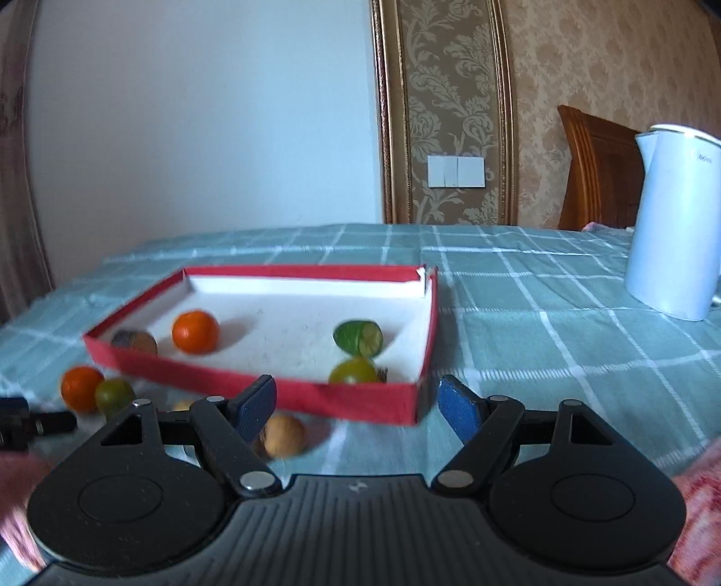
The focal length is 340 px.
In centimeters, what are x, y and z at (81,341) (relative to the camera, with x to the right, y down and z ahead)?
(-33.8, 5.1, 30.8)

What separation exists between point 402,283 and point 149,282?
0.408 meters

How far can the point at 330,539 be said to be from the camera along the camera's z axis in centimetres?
4.2

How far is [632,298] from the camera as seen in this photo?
12.92 inches

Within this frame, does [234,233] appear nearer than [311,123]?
Yes

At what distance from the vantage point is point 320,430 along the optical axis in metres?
0.200

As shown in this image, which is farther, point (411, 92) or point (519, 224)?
point (519, 224)

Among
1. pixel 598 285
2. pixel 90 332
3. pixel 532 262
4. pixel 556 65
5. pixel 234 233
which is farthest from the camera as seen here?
pixel 556 65

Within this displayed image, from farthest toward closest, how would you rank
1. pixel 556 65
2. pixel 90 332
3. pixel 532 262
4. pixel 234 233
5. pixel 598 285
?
pixel 556 65 > pixel 234 233 > pixel 532 262 > pixel 598 285 > pixel 90 332

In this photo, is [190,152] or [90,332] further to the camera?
[190,152]

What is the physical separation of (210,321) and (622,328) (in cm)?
40.5

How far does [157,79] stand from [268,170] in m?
0.496

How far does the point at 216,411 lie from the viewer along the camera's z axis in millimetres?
82

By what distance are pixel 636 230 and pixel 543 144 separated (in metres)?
0.764

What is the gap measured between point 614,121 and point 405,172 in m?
0.958

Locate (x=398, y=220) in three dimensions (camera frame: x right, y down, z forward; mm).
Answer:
(113, -219, 902)

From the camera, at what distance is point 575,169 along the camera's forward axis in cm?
86.5

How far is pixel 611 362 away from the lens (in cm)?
22.7

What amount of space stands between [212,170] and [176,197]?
5.71 inches

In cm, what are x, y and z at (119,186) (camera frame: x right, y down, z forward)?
(-76.7, -36.5, 84.3)

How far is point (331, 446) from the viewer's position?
0.614ft

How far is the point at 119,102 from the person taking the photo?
727mm

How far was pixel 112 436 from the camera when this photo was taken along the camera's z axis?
6.4 centimetres
